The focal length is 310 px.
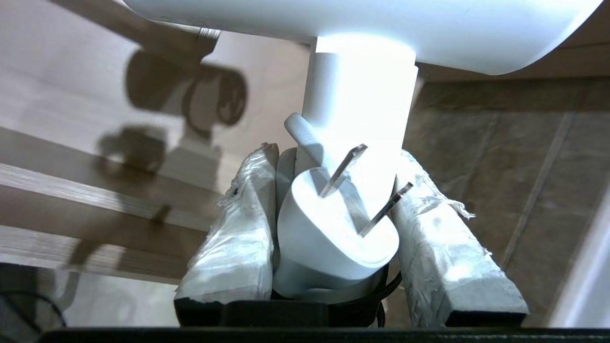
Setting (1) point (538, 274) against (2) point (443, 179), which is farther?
(2) point (443, 179)

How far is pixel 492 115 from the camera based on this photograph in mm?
409

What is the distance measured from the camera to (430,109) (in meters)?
0.497

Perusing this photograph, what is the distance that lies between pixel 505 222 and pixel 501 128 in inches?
4.89

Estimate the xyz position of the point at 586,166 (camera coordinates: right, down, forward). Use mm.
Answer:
(292, -5, 310)

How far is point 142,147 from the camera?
38.2 cm

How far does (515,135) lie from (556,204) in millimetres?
98

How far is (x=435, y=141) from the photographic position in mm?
472

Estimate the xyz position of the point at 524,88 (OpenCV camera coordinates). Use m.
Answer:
(0.280, -0.106, 0.383)

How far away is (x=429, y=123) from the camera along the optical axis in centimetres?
49.0

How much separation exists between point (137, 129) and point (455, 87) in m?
0.458

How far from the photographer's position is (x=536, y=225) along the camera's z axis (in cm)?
33.0

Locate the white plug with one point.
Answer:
(333, 238)

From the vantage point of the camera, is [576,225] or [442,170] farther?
[442,170]

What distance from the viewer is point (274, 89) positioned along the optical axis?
431 millimetres

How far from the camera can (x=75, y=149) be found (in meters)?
0.347

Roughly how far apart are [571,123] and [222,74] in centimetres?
41.6
